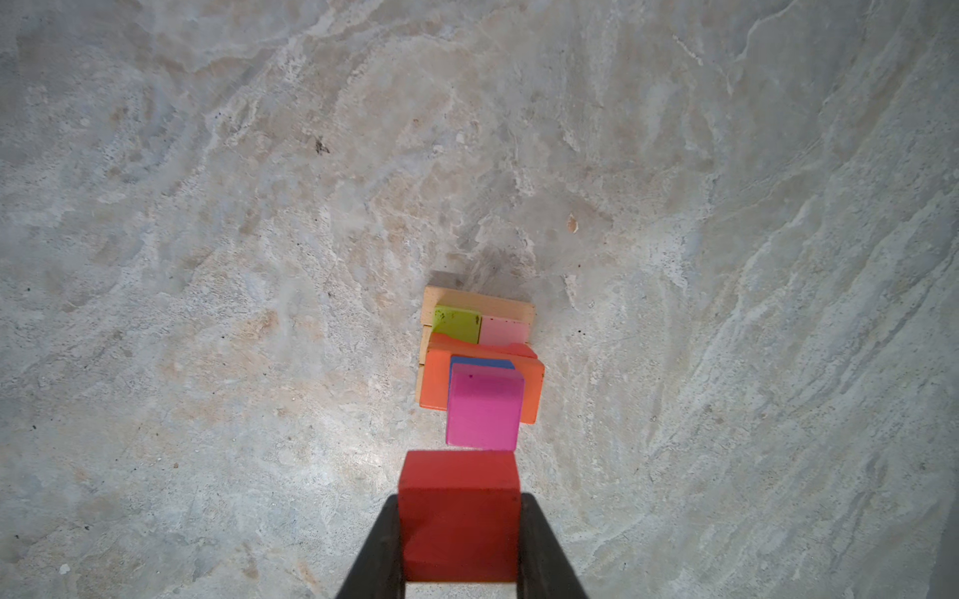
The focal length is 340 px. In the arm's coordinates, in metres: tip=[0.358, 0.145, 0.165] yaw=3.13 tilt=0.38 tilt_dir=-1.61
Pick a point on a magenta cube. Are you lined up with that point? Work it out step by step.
Magenta cube: at (484, 406)
Spot straight below the gripper: (458, 516)
Offset right in the picture ≈ 0.011 m
Offset up in the picture ≈ 0.015 m
Picture right, in the arm's axes = (cos(yaw), sin(yaw)) = (cos(3.13), sin(3.13)) = (-1.000, 0.012)
Picture up, in the arm's axes = (-sin(yaw), cos(yaw)) = (-0.012, -1.000)
Move = offset right × picture right + offset up × picture up = 0.011 × (-1.000, 0.012) + 0.015 × (-0.012, -1.000) = (-0.011, -0.015) m
Target = tip + move = (0.358, 0.145) + (-0.011, -0.015) = (0.347, 0.130) m
Length of the move = √((-0.011)² + (-0.015)²) = 0.019 m
Lined up (within 0.02 m)? 0.019 < 0.02, so yes
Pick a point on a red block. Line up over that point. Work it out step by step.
Red block: at (457, 487)
Spot straight below the gripper: (458, 516)
Offset right in the picture ≈ 0.000 m
Offset up in the picture ≈ 0.014 m
Picture right, in the arm's axes = (cos(yaw), sin(yaw)) = (cos(3.13), sin(3.13)) = (-1.000, 0.012)
Picture up, in the arm's axes = (-sin(yaw), cos(yaw)) = (-0.012, -1.000)
Move = offset right × picture right + offset up × picture up = 0.000 × (-1.000, 0.012) + 0.014 × (-0.012, -1.000) = (0.000, -0.014) m
Target = tip + move = (0.358, 0.145) + (0.000, -0.014) = (0.358, 0.131) m
Length of the move = √(0.000² + (-0.014)²) = 0.014 m
Lined up to begin with (within 0.02 m)? 0.014 < 0.02, so yes
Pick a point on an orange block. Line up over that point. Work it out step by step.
Orange block: at (444, 348)
Spot straight below the gripper: (458, 516)
Offset right in the picture ≈ -0.006 m
Offset up in the picture ≈ 0.032 m
Picture right, in the arm's axes = (cos(yaw), sin(yaw)) = (cos(3.13), sin(3.13)) = (-1.000, 0.012)
Picture up, in the arm's axes = (-sin(yaw), cos(yaw)) = (-0.012, -1.000)
Move = offset right × picture right + offset up × picture up = -0.006 × (-1.000, 0.012) + 0.032 × (-0.012, -1.000) = (0.006, -0.032) m
Target = tip + move = (0.358, 0.145) + (0.006, -0.032) = (0.364, 0.113) m
Length of the move = √(0.006² + (-0.032)²) = 0.033 m
Lined up to begin with (within 0.02 m)? 0.033 ≥ 0.02, so no
